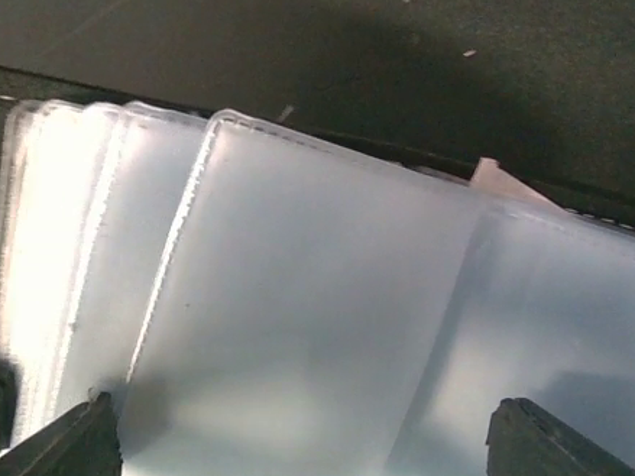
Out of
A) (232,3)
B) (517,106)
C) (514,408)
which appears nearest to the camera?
(514,408)

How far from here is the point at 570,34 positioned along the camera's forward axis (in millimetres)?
107

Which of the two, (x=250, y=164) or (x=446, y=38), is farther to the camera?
(x=446, y=38)

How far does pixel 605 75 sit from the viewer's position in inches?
4.11

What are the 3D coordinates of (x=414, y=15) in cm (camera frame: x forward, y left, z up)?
(11.9, -2.0, 4.7)

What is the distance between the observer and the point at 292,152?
8.9 centimetres

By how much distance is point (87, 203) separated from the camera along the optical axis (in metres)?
0.088

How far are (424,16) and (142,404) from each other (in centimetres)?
9.4

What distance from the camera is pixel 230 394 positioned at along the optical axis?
97 millimetres

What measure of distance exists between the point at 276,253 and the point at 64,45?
118 millimetres

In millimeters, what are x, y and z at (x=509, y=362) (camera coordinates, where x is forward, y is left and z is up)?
(100, -33, -22)

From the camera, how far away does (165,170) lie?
88 millimetres

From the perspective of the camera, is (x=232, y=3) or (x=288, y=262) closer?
(x=288, y=262)

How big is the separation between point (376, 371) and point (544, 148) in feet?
0.173

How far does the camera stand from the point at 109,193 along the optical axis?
0.088 meters

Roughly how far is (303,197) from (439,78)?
0.046 m

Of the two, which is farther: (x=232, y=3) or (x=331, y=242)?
(x=232, y=3)

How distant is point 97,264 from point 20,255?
1.3cm

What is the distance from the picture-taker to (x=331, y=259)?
9.4 centimetres

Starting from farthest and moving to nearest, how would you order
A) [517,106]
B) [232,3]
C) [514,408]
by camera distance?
[232,3] > [517,106] > [514,408]

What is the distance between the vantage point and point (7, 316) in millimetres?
92

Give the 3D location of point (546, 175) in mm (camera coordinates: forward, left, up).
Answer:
(109, -43, 12)

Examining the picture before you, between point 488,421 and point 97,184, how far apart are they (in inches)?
3.06
